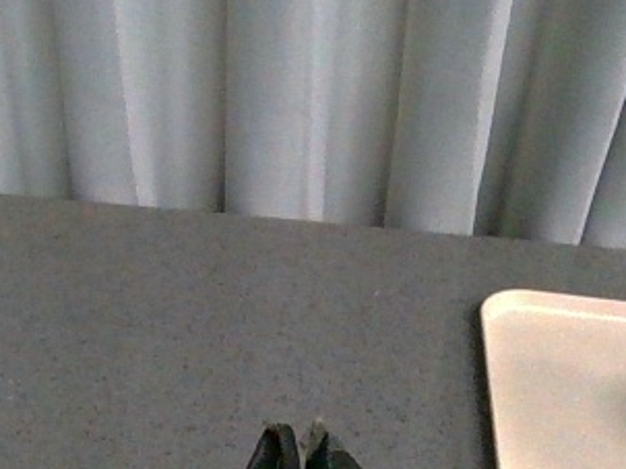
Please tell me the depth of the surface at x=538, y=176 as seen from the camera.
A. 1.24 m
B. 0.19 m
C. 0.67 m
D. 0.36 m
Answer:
C. 0.67 m
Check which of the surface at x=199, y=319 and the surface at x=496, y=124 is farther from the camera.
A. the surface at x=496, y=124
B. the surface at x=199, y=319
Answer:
A. the surface at x=496, y=124
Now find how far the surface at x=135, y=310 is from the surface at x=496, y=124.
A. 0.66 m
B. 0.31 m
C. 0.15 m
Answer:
B. 0.31 m
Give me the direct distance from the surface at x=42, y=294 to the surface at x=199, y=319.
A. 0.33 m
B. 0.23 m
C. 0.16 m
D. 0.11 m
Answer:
D. 0.11 m
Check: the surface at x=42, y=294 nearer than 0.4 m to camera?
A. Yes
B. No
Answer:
B. No
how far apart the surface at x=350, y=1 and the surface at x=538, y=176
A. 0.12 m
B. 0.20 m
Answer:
B. 0.20 m
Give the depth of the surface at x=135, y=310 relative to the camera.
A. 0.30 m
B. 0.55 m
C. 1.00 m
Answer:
B. 0.55 m
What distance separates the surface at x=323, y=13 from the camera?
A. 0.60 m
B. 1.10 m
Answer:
A. 0.60 m
